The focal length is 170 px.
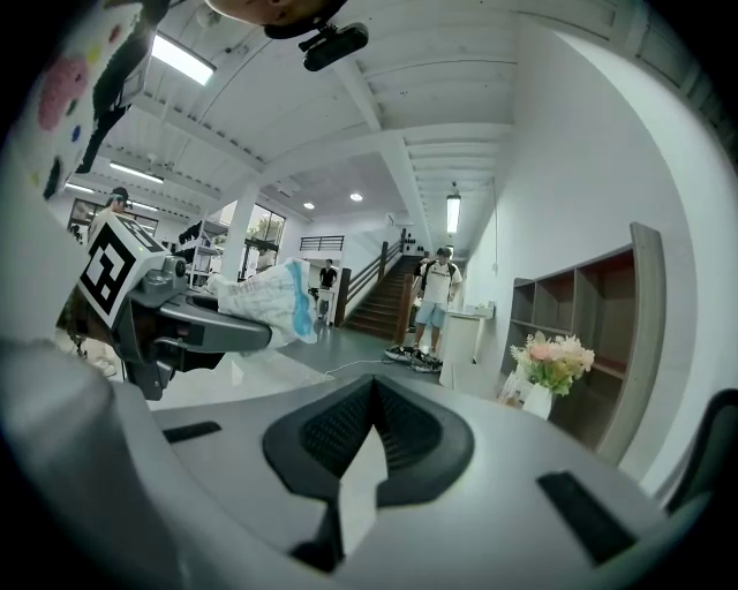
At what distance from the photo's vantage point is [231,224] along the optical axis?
2277mm

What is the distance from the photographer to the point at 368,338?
316.0 centimetres

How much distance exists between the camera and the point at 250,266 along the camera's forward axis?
472.8 centimetres

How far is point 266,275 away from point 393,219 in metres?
4.502

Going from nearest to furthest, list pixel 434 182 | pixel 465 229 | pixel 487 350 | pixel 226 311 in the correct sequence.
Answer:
pixel 226 311 < pixel 487 350 < pixel 434 182 < pixel 465 229

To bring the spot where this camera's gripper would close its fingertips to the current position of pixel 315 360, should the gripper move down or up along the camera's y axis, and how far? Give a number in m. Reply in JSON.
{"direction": "down", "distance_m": 0.751}

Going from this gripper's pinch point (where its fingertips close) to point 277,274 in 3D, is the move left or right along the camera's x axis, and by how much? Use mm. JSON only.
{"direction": "left", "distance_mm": 82}

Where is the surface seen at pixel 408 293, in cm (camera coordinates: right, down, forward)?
(63.0, 8.3, 318.3)

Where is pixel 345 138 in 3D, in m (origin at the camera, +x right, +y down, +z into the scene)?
(-0.319, -1.627, 1.526)

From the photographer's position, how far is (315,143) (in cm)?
170.8

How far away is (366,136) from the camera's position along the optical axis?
1.431m

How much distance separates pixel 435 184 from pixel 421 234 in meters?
1.706

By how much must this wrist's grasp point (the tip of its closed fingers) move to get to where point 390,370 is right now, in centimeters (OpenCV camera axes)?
(18.3, 87.4, 174.9)

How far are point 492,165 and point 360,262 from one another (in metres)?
3.173

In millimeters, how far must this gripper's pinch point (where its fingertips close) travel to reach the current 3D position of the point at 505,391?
794

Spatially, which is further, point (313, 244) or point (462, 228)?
point (313, 244)

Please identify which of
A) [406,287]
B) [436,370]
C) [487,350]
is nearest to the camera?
[487,350]

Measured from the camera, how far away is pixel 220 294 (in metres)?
0.125

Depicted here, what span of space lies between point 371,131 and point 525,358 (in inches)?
82.62

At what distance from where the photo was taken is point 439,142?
1.553 meters

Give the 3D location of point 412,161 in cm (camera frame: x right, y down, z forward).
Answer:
(50.1, -170.4, 200.3)

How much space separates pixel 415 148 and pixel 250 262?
534.1cm

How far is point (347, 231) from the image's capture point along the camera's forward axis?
442.4 cm

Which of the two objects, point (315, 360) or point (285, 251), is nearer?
point (315, 360)

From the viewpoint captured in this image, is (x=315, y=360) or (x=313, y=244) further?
(x=313, y=244)

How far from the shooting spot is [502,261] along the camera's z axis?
1585 millimetres

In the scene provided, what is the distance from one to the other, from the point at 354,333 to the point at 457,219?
9.080 feet
